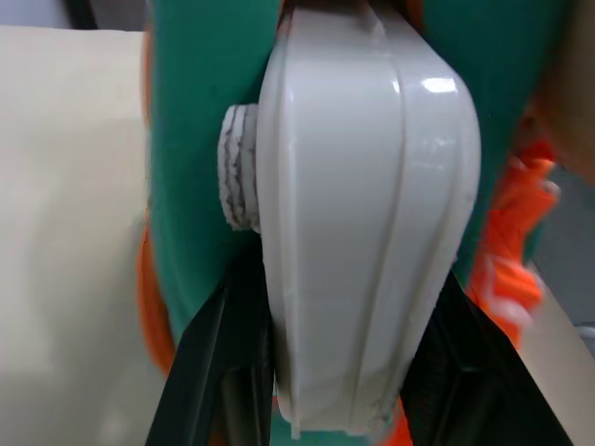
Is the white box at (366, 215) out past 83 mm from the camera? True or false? False
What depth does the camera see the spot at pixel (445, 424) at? Approximately 62 mm
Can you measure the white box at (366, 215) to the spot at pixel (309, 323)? Approximately 20 mm
